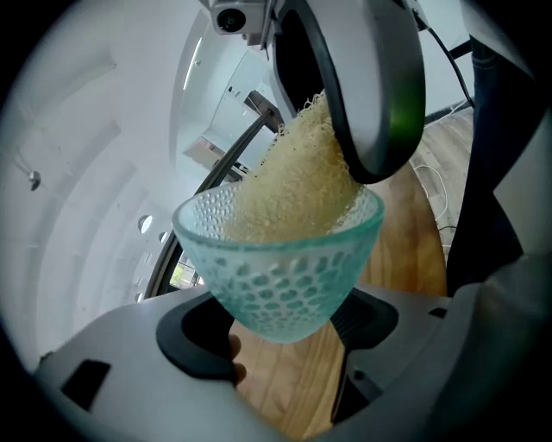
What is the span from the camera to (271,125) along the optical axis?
3.710 feet

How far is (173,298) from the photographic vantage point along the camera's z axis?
7.2 centimetres

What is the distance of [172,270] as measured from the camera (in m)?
0.418

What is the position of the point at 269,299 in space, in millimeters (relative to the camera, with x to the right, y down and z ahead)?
(-4, 45, 66)

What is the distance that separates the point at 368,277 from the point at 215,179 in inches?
28.14

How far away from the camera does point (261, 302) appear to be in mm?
68

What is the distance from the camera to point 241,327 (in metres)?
0.272

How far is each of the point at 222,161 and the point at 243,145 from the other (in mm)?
234

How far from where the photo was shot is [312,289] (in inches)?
2.50

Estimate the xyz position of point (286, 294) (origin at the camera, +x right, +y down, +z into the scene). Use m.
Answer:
(0.005, 0.040, 0.063)

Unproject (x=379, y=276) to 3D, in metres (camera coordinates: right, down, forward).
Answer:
(0.128, 0.074, 0.132)

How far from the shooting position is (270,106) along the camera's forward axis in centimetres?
118.5

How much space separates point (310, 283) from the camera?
0.199ft

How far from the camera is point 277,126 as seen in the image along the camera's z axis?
1.172 meters
